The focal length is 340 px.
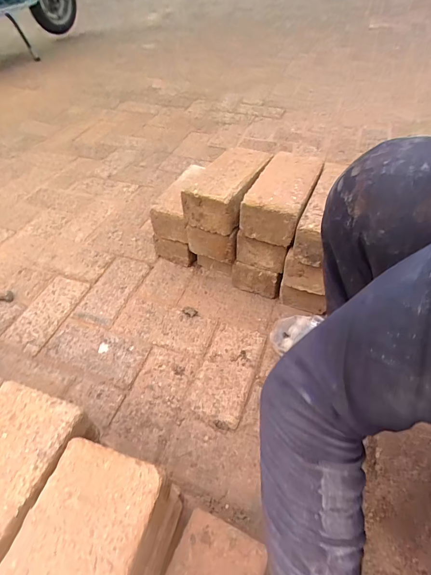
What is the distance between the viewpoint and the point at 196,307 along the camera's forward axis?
749 mm

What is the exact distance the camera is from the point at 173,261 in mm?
841

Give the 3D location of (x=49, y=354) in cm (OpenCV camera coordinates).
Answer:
(-33.6, 13.5, 68.2)

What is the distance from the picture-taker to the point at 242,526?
48.4 centimetres

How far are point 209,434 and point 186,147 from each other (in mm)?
1088

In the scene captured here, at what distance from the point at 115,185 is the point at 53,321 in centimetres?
54.8

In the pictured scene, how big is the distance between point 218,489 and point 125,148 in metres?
1.165

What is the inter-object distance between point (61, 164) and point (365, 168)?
3.986 feet

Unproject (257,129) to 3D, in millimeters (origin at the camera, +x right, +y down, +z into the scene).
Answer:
(171, -647, 1379)

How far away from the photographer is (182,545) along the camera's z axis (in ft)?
1.322

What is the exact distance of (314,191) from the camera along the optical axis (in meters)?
0.613

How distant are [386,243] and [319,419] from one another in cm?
13.0

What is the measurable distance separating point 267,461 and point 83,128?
58.04 inches

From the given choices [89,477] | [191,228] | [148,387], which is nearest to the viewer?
[89,477]

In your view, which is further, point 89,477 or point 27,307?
point 27,307

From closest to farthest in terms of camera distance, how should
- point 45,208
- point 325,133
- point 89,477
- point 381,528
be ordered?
1. point 89,477
2. point 381,528
3. point 45,208
4. point 325,133

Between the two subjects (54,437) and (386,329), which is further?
(54,437)

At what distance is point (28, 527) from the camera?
287 millimetres

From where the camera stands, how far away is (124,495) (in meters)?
0.302

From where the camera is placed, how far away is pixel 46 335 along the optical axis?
0.712 m

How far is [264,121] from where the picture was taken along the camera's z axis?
1414 millimetres

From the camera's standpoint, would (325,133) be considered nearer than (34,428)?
No

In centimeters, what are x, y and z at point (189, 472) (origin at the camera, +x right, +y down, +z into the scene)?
(-4.1, 29.0, 52.6)
